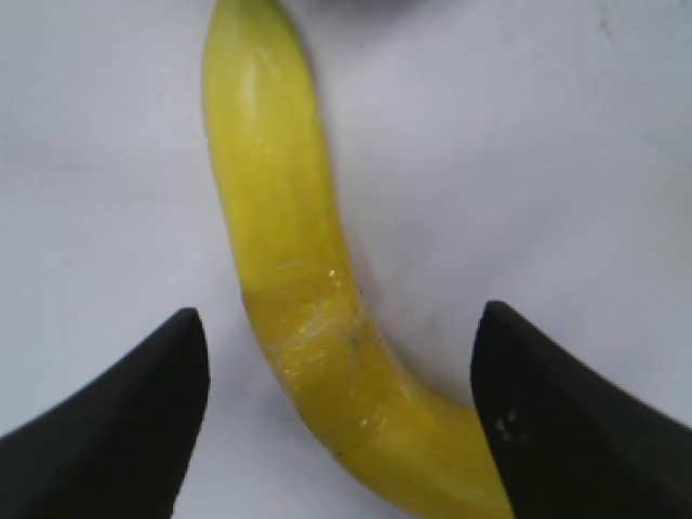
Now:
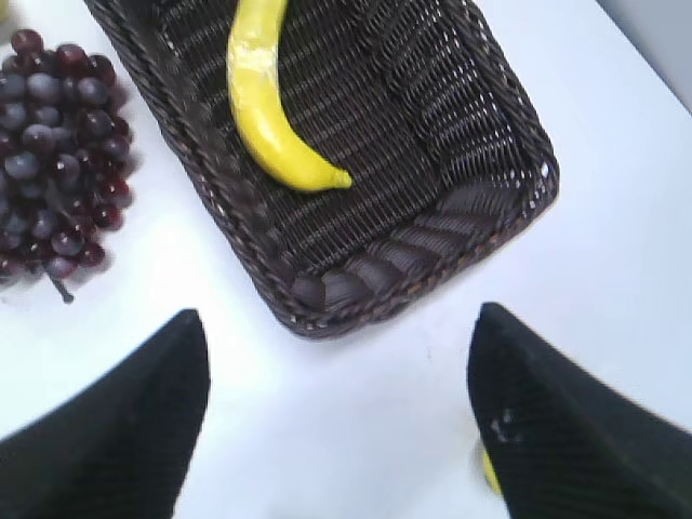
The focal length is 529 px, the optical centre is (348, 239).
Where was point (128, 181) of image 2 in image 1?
out of view
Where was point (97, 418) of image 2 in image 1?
on the gripper
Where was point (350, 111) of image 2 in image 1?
out of view
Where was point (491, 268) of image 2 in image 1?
out of view
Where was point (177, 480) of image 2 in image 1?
on the gripper
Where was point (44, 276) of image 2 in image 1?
out of view
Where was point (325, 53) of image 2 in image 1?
out of view
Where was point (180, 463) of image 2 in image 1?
on the gripper
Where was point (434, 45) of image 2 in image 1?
out of view
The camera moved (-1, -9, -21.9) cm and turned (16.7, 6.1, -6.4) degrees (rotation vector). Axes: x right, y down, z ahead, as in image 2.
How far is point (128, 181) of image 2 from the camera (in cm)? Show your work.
Same point in image 1: out of view, so can't triangulate
Depth ≈ 37.7 cm
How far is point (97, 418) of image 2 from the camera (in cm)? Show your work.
Same point in image 1: it moves with the camera, so can't triangulate
Depth ≈ 7.7 cm
